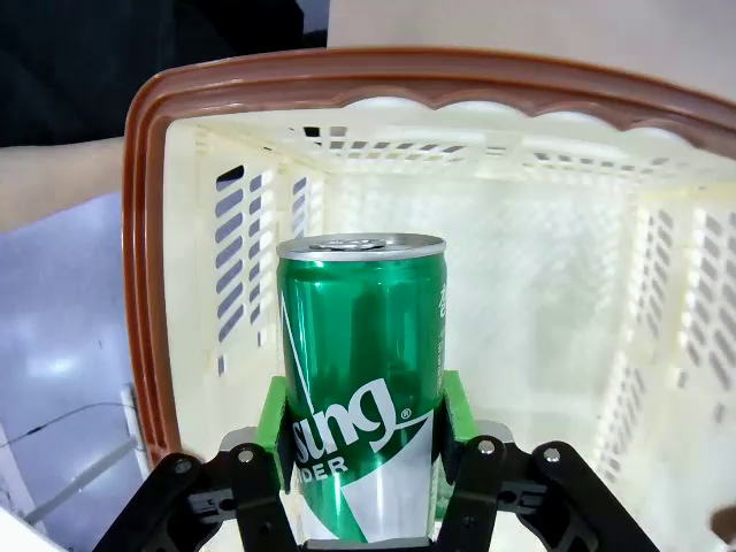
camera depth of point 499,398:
312 mm
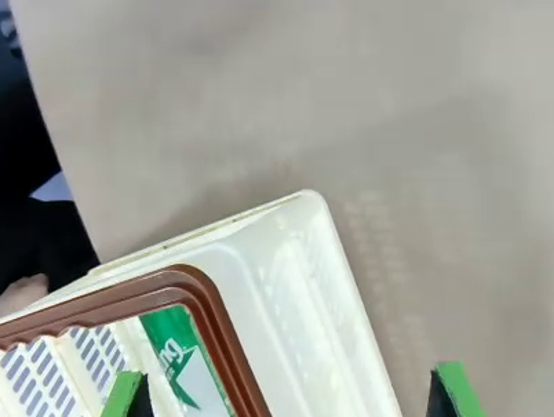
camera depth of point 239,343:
208 mm
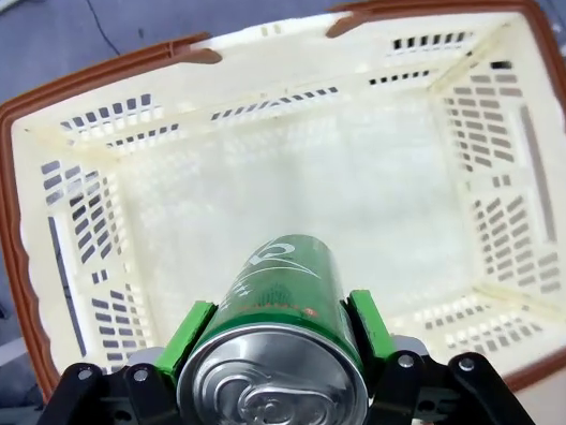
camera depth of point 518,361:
211 mm
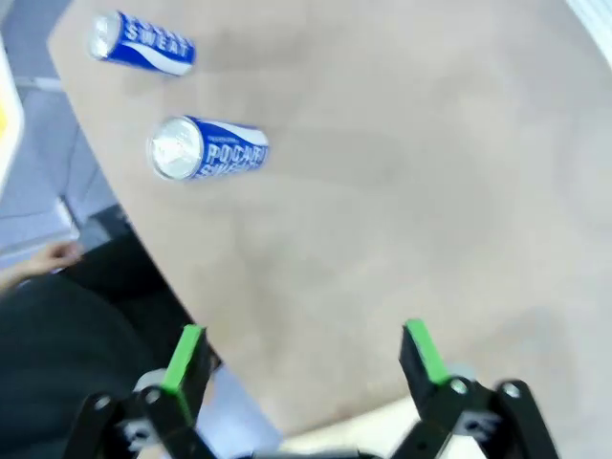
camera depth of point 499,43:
268 mm
